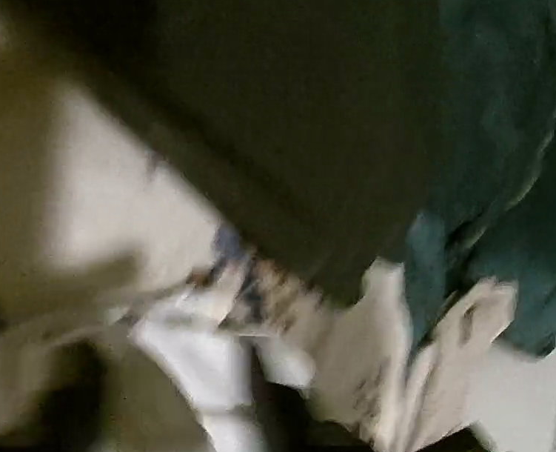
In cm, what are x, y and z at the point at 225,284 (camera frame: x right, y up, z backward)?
(-2.6, -3.0, -22.7)

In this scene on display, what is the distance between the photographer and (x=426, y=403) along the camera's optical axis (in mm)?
650

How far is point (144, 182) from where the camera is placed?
0.168 m

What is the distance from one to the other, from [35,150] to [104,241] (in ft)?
0.143

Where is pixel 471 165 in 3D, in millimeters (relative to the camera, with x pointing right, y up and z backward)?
(244, 72, -525)

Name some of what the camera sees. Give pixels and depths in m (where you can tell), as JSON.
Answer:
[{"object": "crumpled teal garment", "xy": [531, 127], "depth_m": 0.582}, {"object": "dark green garment", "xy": [213, 24]}]

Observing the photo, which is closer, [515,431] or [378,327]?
[378,327]

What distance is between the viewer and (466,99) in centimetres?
49.6

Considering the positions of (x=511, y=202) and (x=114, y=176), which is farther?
(x=511, y=202)

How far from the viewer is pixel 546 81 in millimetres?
577

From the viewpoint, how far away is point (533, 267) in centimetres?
70.5

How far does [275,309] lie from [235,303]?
49 millimetres

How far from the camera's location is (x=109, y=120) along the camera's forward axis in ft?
0.487

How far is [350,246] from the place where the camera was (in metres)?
0.259

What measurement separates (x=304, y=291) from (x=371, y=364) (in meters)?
0.216

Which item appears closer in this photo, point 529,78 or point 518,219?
point 529,78

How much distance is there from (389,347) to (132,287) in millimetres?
432

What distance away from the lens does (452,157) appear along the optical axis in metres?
0.513
